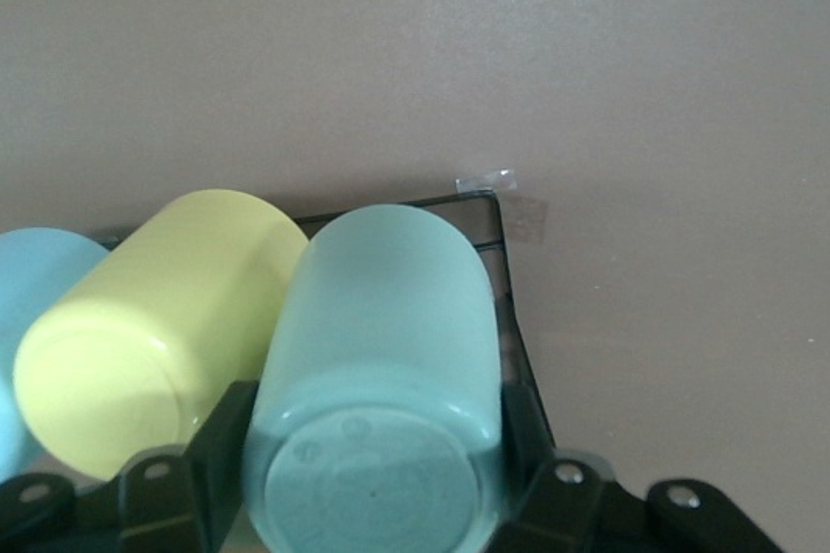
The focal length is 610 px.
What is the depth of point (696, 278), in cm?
31.9
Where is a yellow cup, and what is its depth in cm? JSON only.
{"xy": [128, 363], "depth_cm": 15.3}
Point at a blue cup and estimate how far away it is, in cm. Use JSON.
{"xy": [374, 464], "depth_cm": 12.3}
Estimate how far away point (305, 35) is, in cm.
30.3
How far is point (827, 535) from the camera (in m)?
0.340
